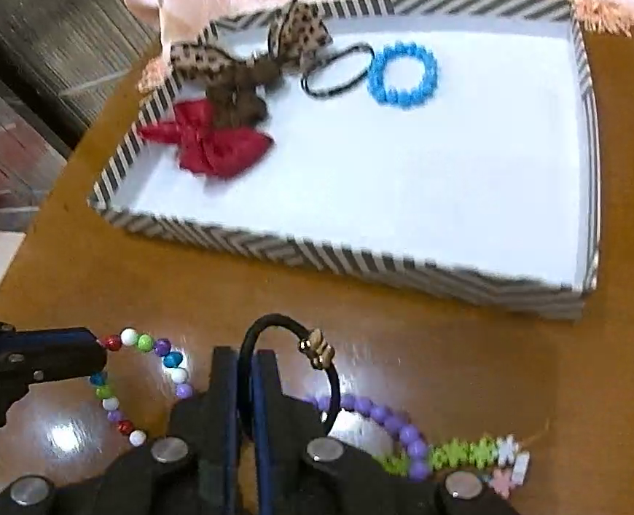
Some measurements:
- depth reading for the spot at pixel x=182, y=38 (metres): 0.413
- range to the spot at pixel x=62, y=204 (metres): 0.393
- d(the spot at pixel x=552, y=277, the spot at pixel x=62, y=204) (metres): 0.423
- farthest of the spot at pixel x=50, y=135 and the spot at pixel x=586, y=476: spot at pixel x=50, y=135
